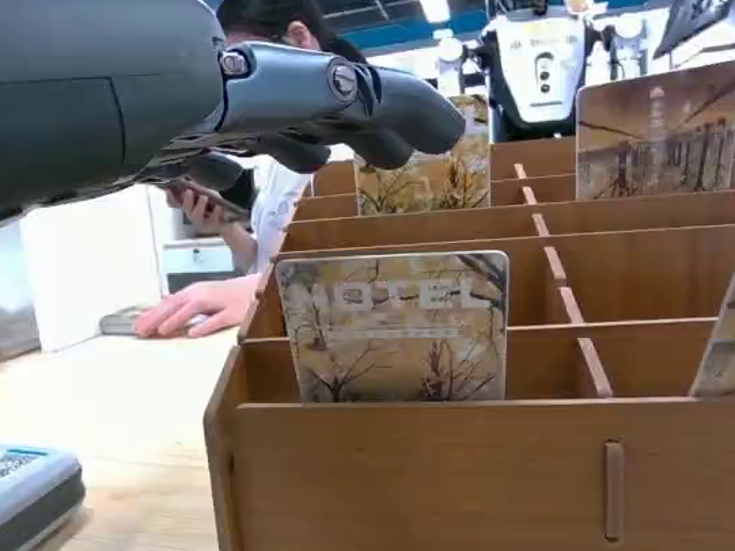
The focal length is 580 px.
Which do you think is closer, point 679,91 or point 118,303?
point 679,91

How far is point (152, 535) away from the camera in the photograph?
0.201 m

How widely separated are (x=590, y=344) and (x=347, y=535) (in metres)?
0.078

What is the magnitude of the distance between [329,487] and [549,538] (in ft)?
0.172

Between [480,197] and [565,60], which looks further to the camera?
[565,60]

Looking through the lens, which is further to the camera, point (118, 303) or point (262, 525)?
point (118, 303)

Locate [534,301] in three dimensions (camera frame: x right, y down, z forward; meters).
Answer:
(0.054, 0.009, 0.197)

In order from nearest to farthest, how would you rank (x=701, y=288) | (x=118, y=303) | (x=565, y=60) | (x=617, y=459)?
(x=617, y=459) → (x=701, y=288) → (x=118, y=303) → (x=565, y=60)

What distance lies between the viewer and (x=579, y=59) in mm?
2027

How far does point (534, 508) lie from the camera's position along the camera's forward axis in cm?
13.6

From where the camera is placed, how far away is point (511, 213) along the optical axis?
0.707 feet

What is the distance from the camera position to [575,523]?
0.445ft

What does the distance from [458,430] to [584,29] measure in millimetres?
2179

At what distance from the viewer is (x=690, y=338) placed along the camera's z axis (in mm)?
153

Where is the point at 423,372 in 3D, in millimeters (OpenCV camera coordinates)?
(13, 23, 141)

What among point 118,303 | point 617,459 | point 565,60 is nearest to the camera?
point 617,459

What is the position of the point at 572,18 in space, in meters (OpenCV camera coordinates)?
(0.673, -0.853, 2.030)

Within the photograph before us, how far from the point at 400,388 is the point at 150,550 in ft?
0.386

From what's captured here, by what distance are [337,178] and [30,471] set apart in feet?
0.566

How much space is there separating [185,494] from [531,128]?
2076 millimetres

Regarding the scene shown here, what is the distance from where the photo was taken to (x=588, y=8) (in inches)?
81.03

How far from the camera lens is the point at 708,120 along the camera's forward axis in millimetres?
208

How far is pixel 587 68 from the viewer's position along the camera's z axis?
205.9 cm
